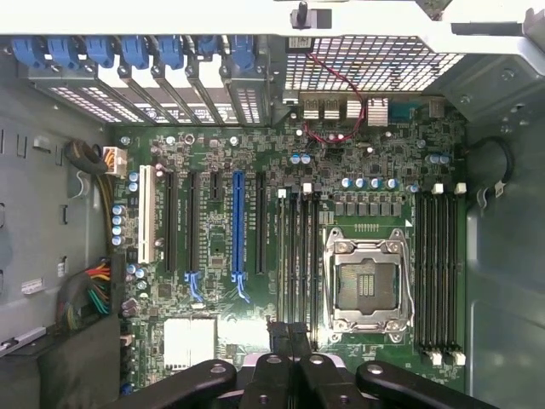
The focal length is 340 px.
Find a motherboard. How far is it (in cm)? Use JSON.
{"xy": [254, 227], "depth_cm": 30.5}
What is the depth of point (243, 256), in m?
0.301
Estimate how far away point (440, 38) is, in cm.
17.1
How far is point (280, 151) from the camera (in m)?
0.307
